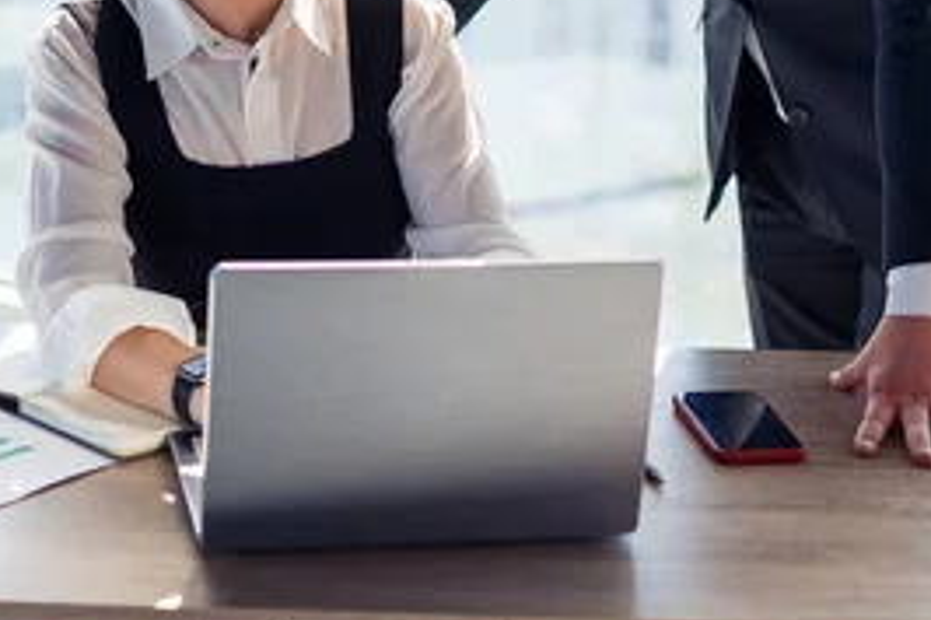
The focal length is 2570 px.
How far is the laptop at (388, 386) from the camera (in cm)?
176.9
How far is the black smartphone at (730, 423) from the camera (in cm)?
204.3
